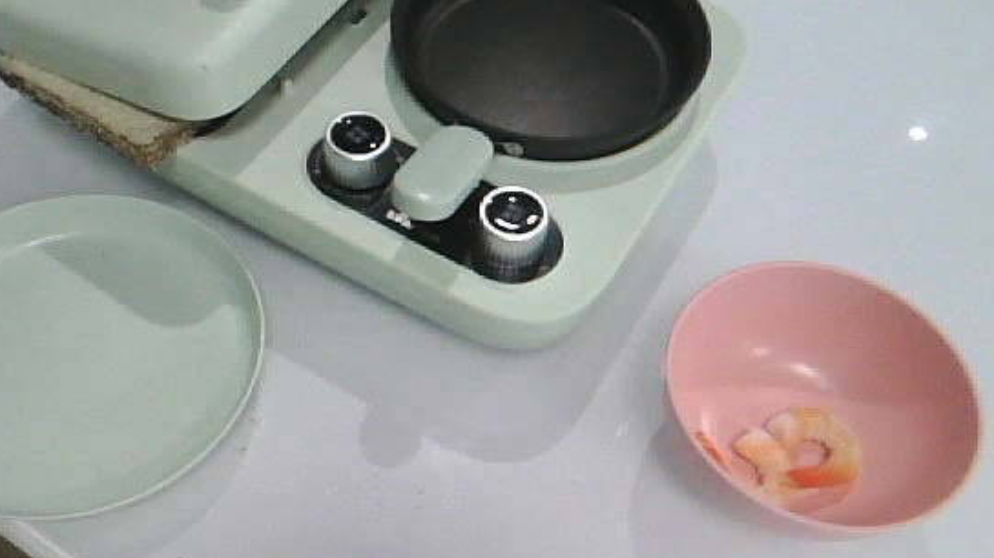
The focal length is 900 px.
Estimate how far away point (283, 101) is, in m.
0.460
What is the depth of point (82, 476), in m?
0.413
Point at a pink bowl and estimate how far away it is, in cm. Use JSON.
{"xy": [777, 338], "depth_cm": 43.7}
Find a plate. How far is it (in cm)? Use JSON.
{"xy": [64, 358], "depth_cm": 44.5}
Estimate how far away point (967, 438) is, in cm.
38.3
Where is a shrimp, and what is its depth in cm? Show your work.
Position in the image: (801, 425)
Edge pixels: (800, 409), (834, 484)
Apparent size = √((834 − 800)² + (484 − 409)²) = 82 px
Actual size ≈ 3.9 cm
Distance from the camera = focal length × actual size ÷ apparent size = 900 × 3.9 ÷ 82 = 42.8 cm
